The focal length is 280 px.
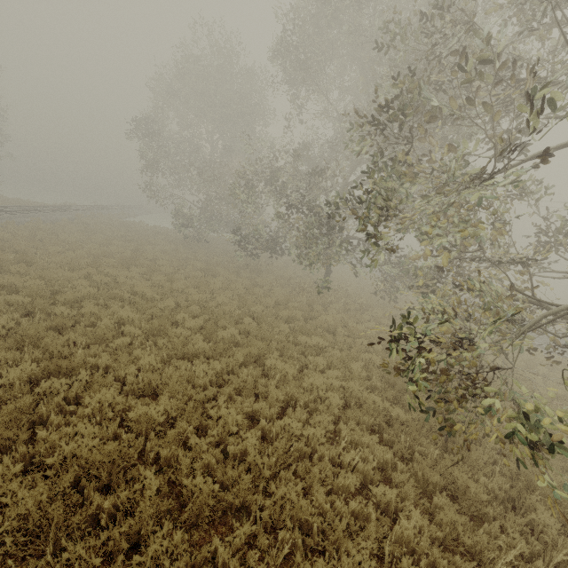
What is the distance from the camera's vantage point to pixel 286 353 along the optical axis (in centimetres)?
921

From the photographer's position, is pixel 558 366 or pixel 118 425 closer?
pixel 118 425

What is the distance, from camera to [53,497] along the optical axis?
148 inches

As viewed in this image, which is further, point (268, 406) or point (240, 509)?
point (268, 406)

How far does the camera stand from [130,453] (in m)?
4.28

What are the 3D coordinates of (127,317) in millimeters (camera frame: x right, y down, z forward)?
(-4999, 1062, 9062)

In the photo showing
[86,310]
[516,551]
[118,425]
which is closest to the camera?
[516,551]

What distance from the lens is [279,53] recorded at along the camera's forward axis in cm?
1456

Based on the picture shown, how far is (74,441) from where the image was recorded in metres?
4.54

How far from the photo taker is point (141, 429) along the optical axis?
529cm

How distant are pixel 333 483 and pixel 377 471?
124 centimetres

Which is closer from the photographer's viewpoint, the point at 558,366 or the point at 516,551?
the point at 516,551

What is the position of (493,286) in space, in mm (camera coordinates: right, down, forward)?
(4490, 48, 6102)

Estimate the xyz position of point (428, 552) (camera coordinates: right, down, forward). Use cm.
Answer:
(211, 393, 415)

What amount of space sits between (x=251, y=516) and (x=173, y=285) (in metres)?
10.3

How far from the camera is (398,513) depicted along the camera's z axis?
4859 millimetres

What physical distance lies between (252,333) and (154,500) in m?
6.30

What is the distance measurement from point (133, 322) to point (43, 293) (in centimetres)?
389

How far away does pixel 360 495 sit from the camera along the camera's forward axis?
482cm

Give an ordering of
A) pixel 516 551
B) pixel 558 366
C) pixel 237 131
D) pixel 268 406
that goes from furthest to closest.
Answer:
pixel 237 131 → pixel 558 366 → pixel 268 406 → pixel 516 551

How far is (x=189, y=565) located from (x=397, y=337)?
412 centimetres

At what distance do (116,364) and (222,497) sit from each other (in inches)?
162

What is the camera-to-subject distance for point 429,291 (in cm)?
995
